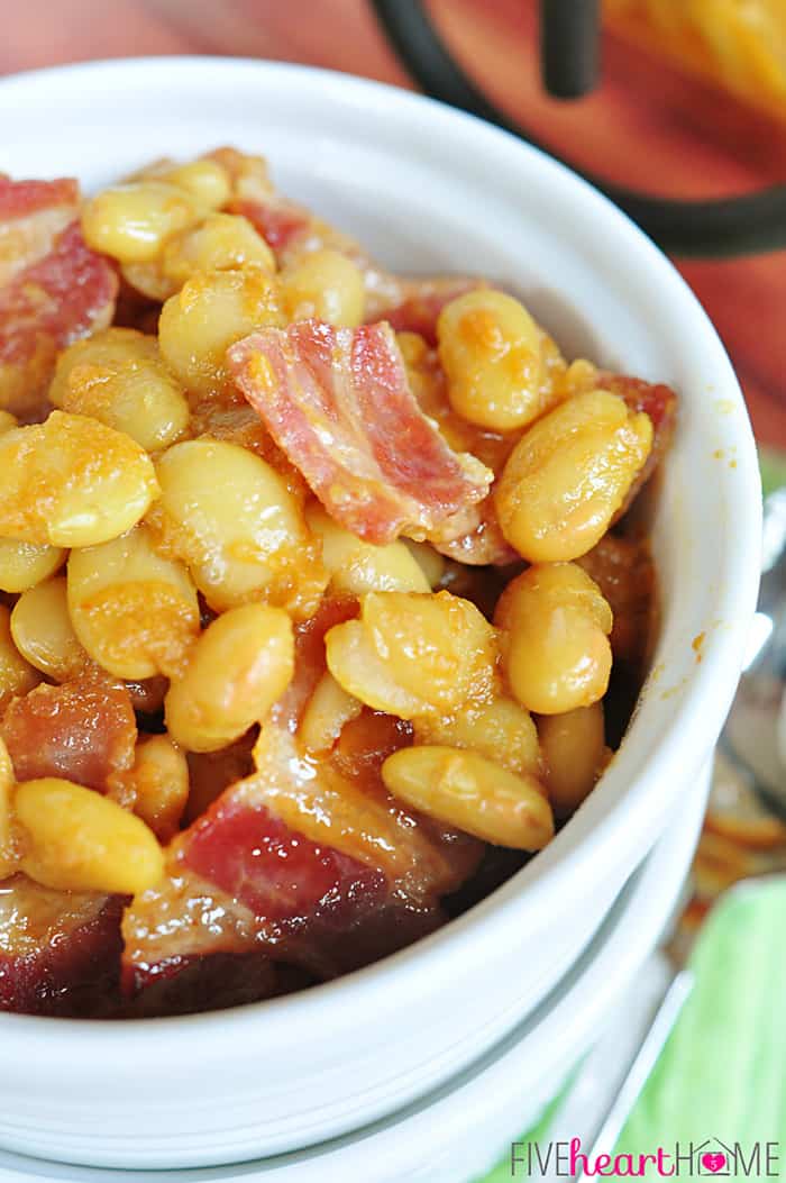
<question>Report the longest visible dimension of the cooked bacon piece near (x=355, y=427). In centimetres, please. A rough figure will do.</question>
<answer>About 2 centimetres</answer>
<question>Ignore everything else; how wide is the baked bean near (x=236, y=528) in centimetres? A rough figure will do.</question>
<answer>About 1 centimetre</answer>
<question>i need the depth for the cooked bacon piece near (x=355, y=427)
In centimetres, please. A rough figure will do.</question>
<answer>About 17 centimetres</answer>
<question>How much jaw opening does the crispy bacon near (x=300, y=865) require in centimetres? A rough figure will do.</question>
<answer>About 2 centimetres</answer>
